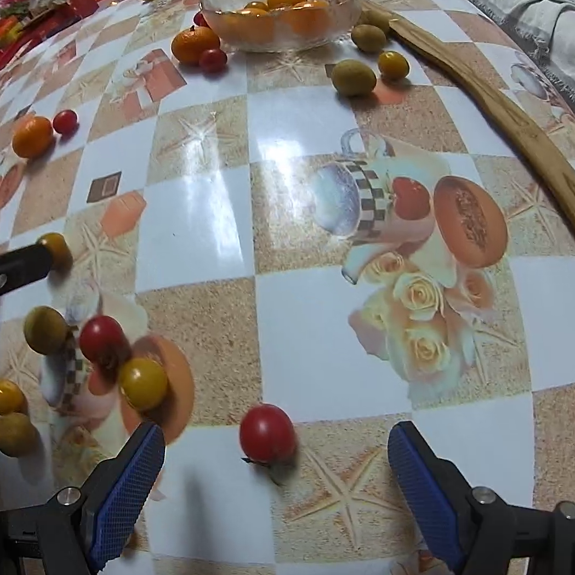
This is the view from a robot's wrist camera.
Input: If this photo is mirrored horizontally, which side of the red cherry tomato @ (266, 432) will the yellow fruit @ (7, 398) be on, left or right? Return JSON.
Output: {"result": "right"}
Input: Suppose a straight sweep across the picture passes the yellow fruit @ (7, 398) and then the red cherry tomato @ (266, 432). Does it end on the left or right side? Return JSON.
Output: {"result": "right"}
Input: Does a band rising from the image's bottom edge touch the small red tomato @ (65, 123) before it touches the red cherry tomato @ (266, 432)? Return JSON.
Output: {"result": "no"}
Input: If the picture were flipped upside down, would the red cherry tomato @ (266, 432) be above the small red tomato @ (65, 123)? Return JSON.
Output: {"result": "yes"}
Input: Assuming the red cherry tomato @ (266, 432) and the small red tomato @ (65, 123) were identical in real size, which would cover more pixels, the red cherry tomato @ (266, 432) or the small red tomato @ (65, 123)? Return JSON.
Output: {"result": "the red cherry tomato"}
